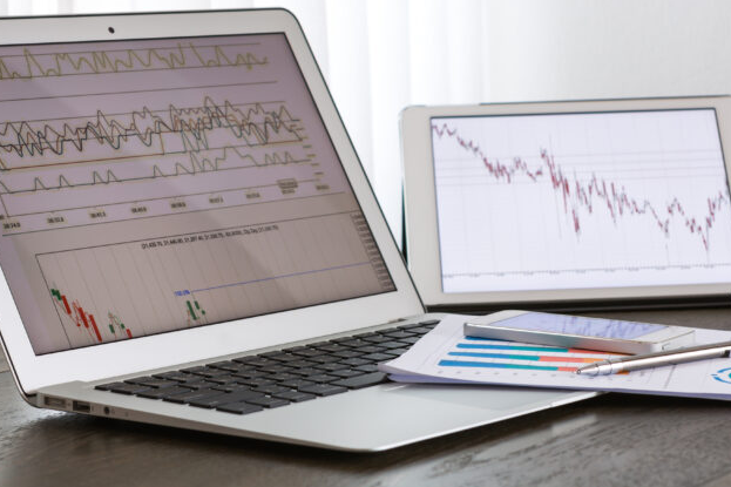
<question>When you look at this photo, can you tell me which of the two, the paper with bar chart seen at (723, 377) or the tablet seen at (582, 203), is positioned farther away from the camera that took it? Tell me briefly.</question>
<answer>The tablet is further away.</answer>
<question>Give me the depth of the white smartphone seen at (581, 332). Tell me briefly.</question>
<answer>Roughly 0.938m from the viewpoint.</answer>
<question>How big is the white smartphone seen at (581, 332) along its longest side? Tell me briefly.</question>
<answer>close to 0.117m</answer>
